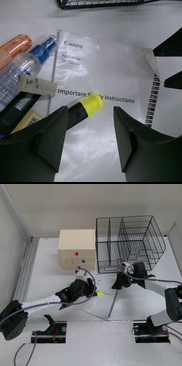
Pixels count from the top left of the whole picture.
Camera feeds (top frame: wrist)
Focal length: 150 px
> What is the depth value of the spot at (126,157)?
3.4 inches
> Need depth of the booklet at pixel (109,72) from the camera.
10.9 inches
> The yellow cap at pixel (87,106) or the purple-ended marker at pixel (9,115), farther from camera?
The yellow cap
> closer to camera: the spot at (156,119) or the blue cap at pixel (41,52)?
The blue cap at pixel (41,52)
